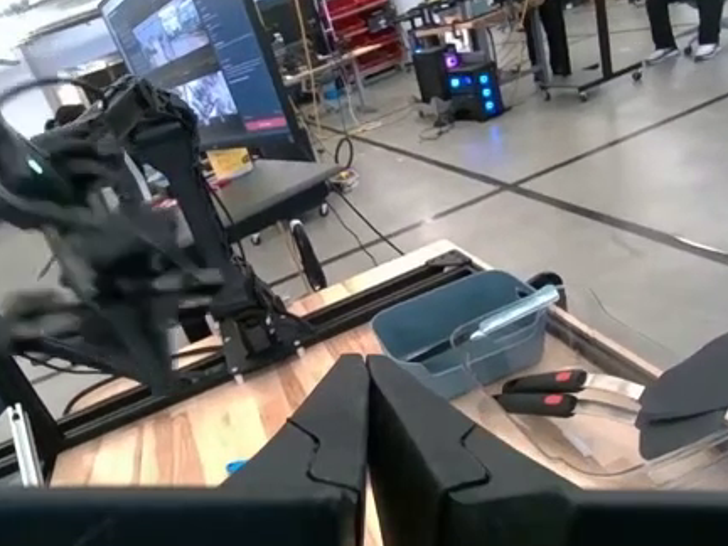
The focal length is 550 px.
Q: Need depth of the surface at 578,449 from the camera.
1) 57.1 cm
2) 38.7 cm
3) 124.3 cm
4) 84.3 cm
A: 1)
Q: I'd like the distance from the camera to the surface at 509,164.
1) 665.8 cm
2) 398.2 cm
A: 2)
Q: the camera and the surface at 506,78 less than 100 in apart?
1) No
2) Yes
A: 1)
